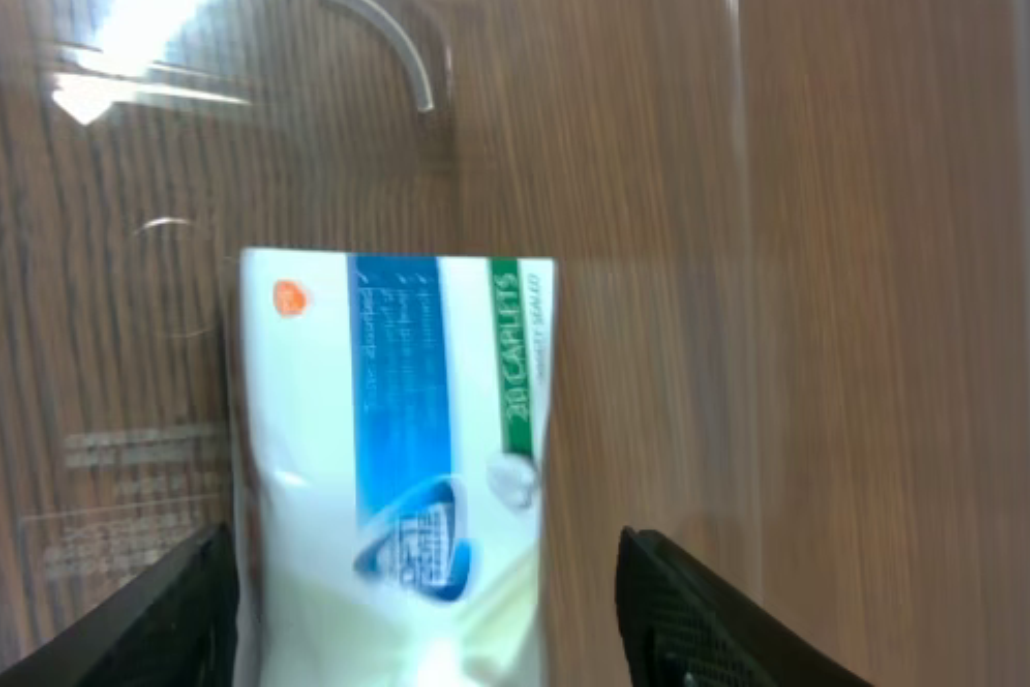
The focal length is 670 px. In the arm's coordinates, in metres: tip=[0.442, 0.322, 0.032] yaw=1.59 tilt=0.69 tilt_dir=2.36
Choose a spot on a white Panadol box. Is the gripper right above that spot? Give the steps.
White Panadol box: pixel (398, 344)
Where the gripper would land: (417, 543)
Gap right in the picture ≈ -0.002 m
Gap up in the picture ≈ 0.030 m
Picture right, in the arm's axes = (cos(yaw), sin(yaw)) = (cos(1.59), sin(1.59)) = (-0.019, 1.000)
Picture up, in the arm's axes = (-sin(yaw), cos(yaw)) = (-1.000, -0.019)
Move = gap right × picture right + gap up × picture up = -0.002 × (-0.019, 1.000) + 0.030 × (-1.000, -0.019) = (-0.030, -0.003) m
Target = tip + move = (0.442, 0.322) + (-0.030, -0.003) = (0.412, 0.319) m
Length of the move = √((-0.030)² + (-0.003)²) = 0.030 m
Lined up (within 0.02 m)? 0.030 ≥ 0.02, so no
